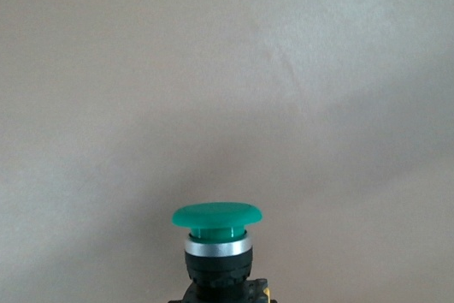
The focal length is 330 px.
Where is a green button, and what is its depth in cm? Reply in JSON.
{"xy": [211, 221], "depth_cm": 13.7}
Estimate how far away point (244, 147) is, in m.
0.27
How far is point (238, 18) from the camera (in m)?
0.24
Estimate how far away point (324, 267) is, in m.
0.30
